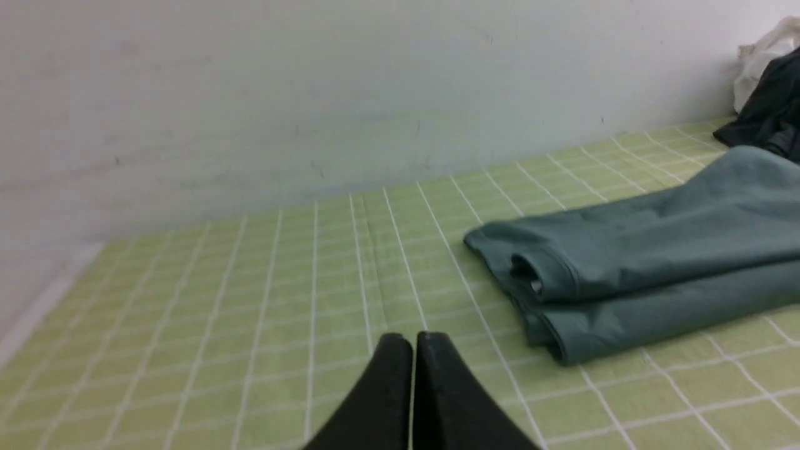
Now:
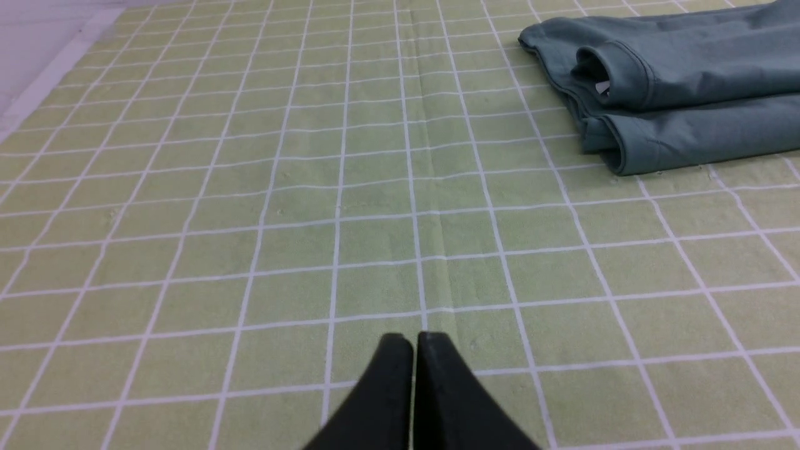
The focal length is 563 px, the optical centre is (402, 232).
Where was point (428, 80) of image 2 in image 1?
[387, 287]
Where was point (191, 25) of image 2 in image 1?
[169, 253]
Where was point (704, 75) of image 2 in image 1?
[621, 271]
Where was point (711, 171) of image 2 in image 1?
[645, 354]
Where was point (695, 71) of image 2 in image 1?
[614, 267]
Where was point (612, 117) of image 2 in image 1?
[548, 315]
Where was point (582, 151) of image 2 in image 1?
[529, 344]
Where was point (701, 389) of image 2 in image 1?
out of view
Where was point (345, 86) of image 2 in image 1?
[311, 300]
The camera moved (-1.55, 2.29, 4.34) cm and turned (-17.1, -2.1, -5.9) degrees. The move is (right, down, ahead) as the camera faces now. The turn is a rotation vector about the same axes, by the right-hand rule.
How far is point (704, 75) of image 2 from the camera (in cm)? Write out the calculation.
In image 1: (621, 271)
Lens distortion: small
With the camera's turn undone = (621, 271) rotated by (17.1, 2.1, 5.9) degrees = (653, 125)
Shift in x = 653 - 704 = -51 px
Pixels from centre = 653 - 402 = 251 px
Depth = (focal length * move right - pixels from centre * move ahead) / shift = (563 * (-1.55) - 251 * 4.34) / (-51) = (-872.65 - 1089.34) / (-51) = -1961.99 / (-51) = 38.5 cm
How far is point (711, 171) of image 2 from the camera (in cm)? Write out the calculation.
In image 1: (645, 354)
Lens distortion: small
With the camera's turn undone = (645, 354) rotated by (17.1, 2.1, 5.9) degrees = (658, 210)
Shift in x = 658 - 711 = -53 px
Pixels from centre = 658 - 402 = 256 px
Depth = (focal length * move right - pixels from centre * move ahead) / shift = (563 * (-1.55) - 256 * 4.34) / (-53) = (-872.65 - 1111.04) / (-53) = -1983.69 / (-53) = 37.4 cm
